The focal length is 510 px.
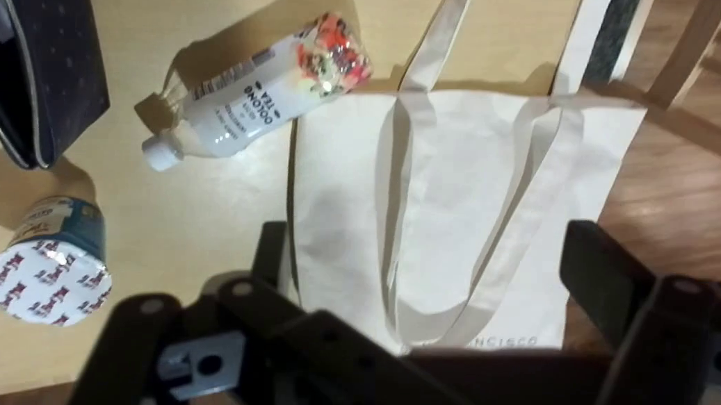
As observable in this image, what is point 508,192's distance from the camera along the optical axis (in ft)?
1.916

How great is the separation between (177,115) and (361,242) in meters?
0.243

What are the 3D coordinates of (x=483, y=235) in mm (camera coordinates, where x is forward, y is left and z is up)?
(593, -140, -38)

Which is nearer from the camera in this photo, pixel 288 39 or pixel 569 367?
pixel 569 367

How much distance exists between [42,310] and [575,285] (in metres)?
0.449

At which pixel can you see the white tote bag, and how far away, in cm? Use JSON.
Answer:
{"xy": [338, 196], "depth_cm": 53.8}

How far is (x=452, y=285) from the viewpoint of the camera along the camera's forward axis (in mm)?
604

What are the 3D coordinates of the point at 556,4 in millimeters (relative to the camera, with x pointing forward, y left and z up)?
(509, -192, 195)

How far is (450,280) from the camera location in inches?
23.70

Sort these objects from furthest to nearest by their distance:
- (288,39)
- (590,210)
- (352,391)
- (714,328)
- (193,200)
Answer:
(590,210) → (193,200) → (288,39) → (714,328) → (352,391)

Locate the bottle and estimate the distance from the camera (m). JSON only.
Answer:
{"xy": [261, 95], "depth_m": 0.409}

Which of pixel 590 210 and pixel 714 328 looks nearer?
pixel 714 328

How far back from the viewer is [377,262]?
0.581m

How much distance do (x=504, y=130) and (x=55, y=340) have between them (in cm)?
55.6

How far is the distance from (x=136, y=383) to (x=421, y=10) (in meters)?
0.447

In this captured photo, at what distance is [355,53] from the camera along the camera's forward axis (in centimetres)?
42.3

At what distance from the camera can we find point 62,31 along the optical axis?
33.9cm

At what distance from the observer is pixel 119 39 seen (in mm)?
409

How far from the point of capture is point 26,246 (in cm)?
40.2
